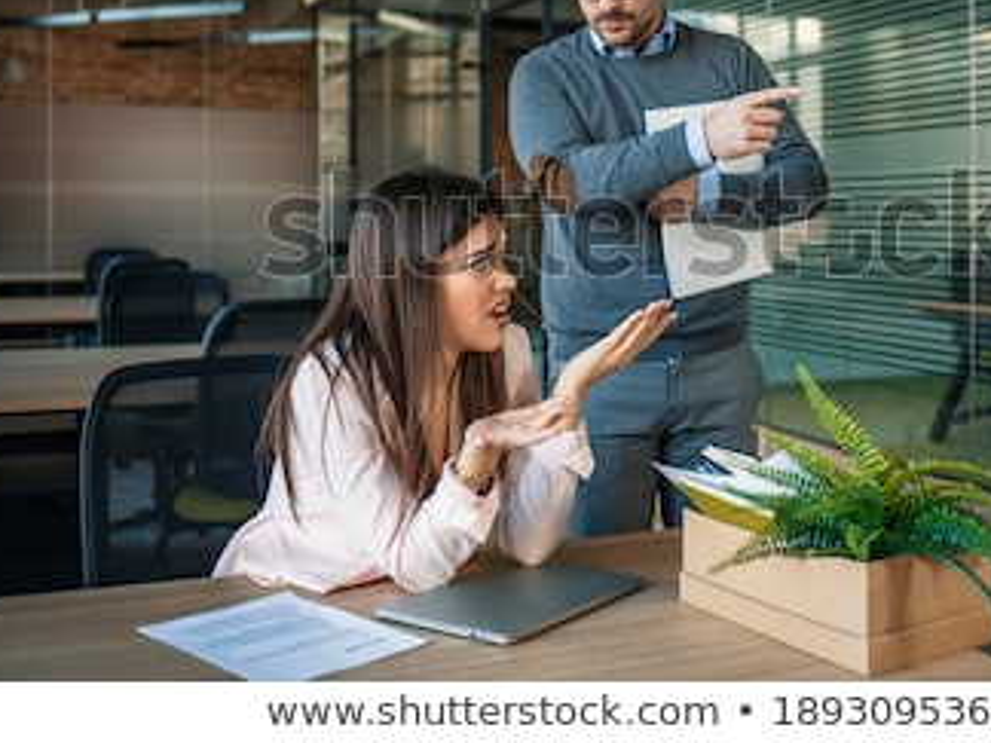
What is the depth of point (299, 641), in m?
1.265
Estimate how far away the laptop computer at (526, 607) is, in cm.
136.8
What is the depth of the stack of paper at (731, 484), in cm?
134.9
